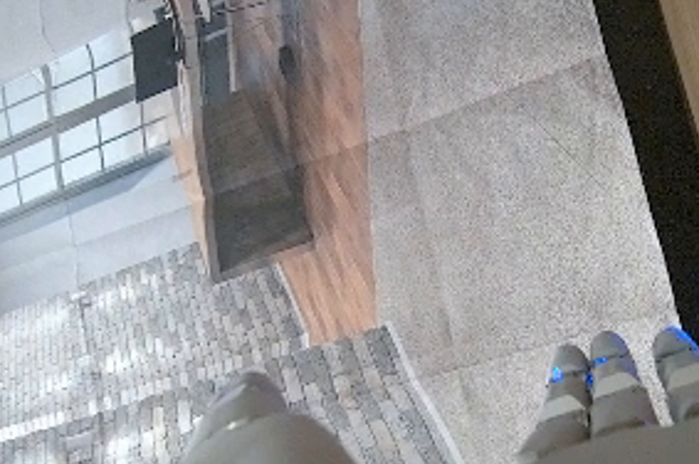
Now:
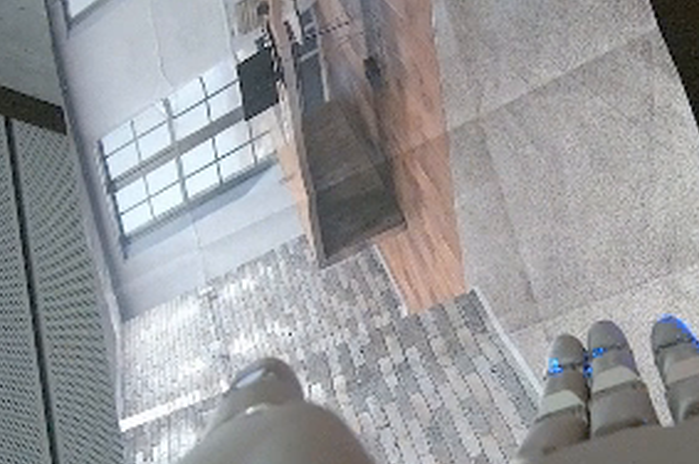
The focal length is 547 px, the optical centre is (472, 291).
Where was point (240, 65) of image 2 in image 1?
[135, 36]
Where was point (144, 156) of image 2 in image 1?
[15, 130]
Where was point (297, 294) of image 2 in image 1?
[184, 311]
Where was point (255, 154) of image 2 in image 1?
[146, 142]
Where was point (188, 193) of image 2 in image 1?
[64, 180]
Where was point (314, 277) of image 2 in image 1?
[205, 293]
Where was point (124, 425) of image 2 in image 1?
out of view
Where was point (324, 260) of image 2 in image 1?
[218, 274]
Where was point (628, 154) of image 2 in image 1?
[564, 191]
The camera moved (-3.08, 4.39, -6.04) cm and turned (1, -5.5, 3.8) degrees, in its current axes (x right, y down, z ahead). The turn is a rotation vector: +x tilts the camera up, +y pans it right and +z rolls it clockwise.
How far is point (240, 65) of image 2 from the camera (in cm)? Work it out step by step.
Match in image 1: (135, 36)
Lens distortion: small, but non-square pixels can throw off triangulation
Depth by eye ≈ 71.4 cm
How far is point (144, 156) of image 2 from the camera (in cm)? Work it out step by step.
Match in image 1: (15, 130)
Lens distortion: small, but non-square pixels can throw off triangulation
Depth by eye ≈ 76.0 cm
